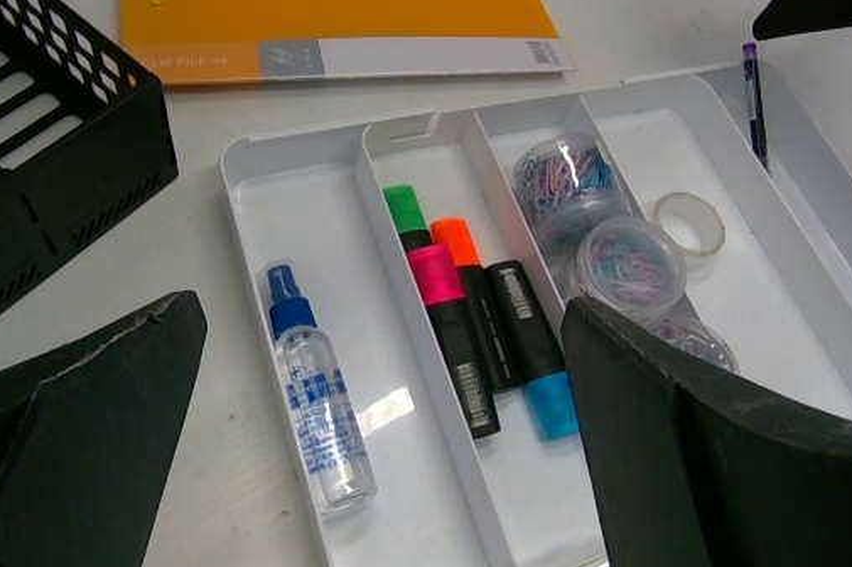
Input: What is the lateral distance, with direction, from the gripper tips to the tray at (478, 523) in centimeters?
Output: 4.2 centimeters to the right
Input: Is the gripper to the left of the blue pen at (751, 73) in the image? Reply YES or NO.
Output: YES
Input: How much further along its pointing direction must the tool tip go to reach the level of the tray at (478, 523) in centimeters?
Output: 1.6 centimeters
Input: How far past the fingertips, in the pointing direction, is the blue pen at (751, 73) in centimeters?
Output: 31.6 centimeters
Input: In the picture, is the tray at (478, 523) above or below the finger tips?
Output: below
